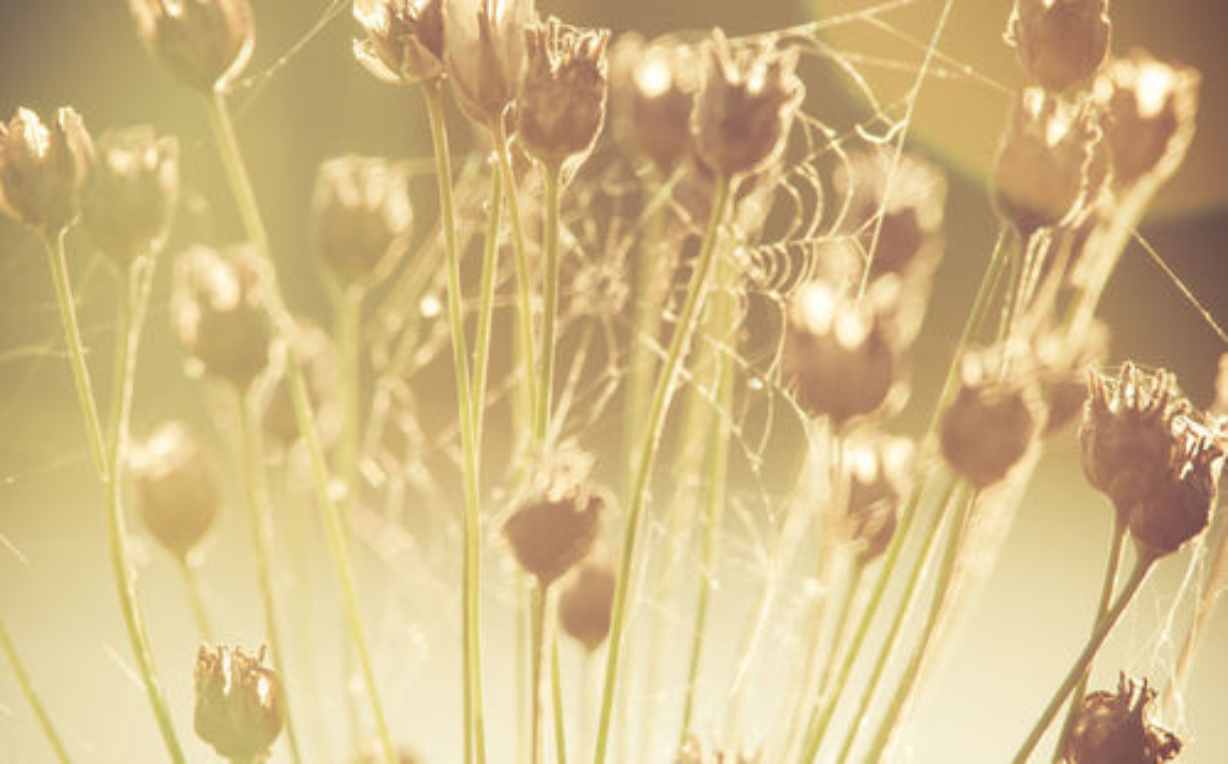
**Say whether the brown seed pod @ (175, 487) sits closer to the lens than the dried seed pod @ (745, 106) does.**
No

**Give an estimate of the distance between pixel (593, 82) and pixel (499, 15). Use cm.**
0.9 centimetres

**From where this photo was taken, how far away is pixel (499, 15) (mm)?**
175 millimetres

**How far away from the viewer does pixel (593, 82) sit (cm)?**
17.6 centimetres

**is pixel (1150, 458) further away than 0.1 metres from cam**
Yes

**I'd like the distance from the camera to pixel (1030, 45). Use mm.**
183 millimetres

